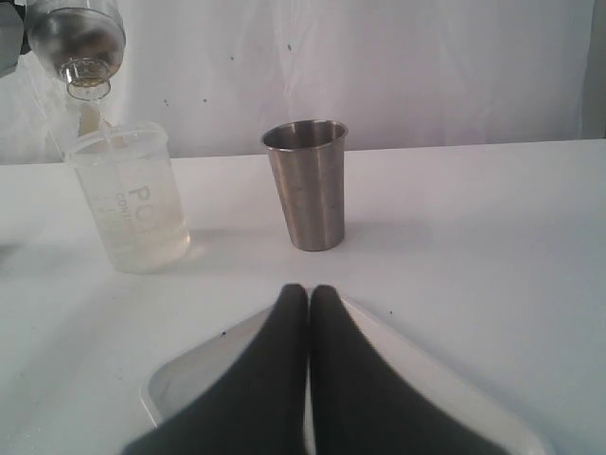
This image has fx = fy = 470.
The range from the camera to the spot at pixel (177, 48) is seventy-six centimetres.
The spot at pixel (474, 378) is at a depth of thirty-three centimetres.
Depth-wise, of the spot at pixel (359, 209) and the spot at pixel (97, 440), the nearer is the spot at pixel (97, 440).
The spot at pixel (329, 106) sits seventy-seven centimetres from the camera.
Measured from the camera, the spot at pixel (384, 167) is sixty-nine centimetres away.
The camera is separated from the spot at pixel (259, 89) by seventy-seven centimetres.
